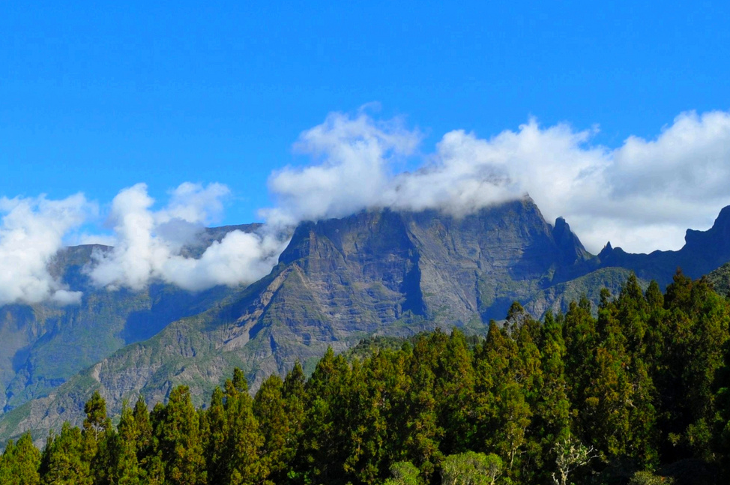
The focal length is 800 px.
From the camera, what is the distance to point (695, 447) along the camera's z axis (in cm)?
5713

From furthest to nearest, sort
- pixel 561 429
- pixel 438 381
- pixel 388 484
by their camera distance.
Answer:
pixel 438 381 > pixel 561 429 > pixel 388 484

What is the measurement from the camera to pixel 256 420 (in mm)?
77663

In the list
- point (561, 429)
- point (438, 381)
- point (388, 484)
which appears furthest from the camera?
point (438, 381)

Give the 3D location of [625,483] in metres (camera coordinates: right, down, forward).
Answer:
(17.17, 15.93, 53.49)

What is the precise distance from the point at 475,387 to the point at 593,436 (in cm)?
1241

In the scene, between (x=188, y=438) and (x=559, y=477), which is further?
(x=188, y=438)

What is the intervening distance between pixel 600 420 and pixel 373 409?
19.7m

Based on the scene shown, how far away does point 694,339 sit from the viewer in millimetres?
70564

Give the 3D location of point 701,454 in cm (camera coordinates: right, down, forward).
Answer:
(2275, 1434, 5481)

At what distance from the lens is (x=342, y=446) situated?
2895 inches

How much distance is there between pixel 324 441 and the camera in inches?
2973

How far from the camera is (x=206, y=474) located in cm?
7155

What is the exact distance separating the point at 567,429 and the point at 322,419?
2453 cm

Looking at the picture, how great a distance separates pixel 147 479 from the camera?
232ft

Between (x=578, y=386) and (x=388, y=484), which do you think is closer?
(x=388, y=484)

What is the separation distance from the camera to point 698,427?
55.1m

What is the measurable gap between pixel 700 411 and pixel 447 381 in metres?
23.2

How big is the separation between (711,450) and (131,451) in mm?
48892

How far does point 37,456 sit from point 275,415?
2314 cm

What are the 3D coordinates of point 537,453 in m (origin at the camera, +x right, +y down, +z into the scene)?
(13.66, 16.68, 64.06)

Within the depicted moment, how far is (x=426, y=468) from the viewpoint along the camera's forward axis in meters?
66.5
